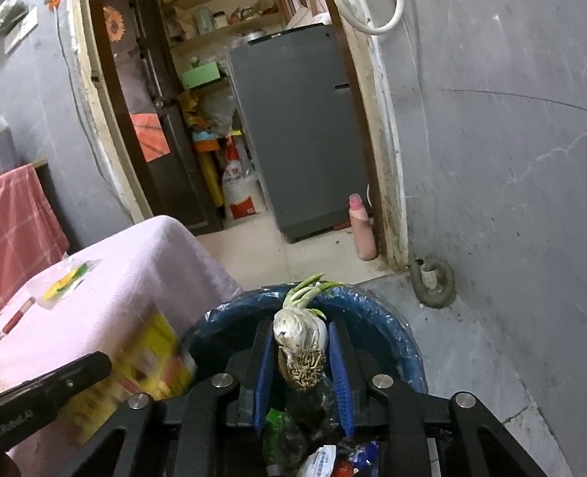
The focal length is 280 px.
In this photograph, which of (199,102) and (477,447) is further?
(199,102)

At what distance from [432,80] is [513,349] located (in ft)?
2.144

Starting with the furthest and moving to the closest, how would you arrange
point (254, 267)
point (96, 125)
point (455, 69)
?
point (254, 267), point (96, 125), point (455, 69)

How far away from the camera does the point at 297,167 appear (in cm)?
104.5

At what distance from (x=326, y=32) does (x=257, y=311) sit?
1021 millimetres

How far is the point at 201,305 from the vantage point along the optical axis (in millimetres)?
354

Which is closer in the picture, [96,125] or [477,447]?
[477,447]

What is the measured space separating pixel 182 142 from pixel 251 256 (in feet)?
2.348

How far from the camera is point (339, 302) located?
0.299 metres

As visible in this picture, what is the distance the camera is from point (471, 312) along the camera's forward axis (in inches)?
24.84

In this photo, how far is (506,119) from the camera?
1.132 ft

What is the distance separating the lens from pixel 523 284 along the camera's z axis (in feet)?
1.314

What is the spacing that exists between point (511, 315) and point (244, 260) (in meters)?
1.030

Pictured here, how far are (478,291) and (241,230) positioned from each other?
119.4 centimetres

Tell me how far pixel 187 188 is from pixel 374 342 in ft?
4.539

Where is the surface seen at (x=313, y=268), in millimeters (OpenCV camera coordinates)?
(75, 111, 1023)

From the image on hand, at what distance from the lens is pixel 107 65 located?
54.9 centimetres

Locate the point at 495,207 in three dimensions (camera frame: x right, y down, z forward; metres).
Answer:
(0.413, -0.072, 0.457)

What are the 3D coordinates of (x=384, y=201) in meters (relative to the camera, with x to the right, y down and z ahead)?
(0.265, -0.110, 0.772)

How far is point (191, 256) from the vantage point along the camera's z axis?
1.268ft

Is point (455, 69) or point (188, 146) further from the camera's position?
point (188, 146)

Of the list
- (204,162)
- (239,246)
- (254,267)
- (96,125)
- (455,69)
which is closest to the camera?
(455,69)

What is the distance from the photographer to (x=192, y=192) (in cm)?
143.5
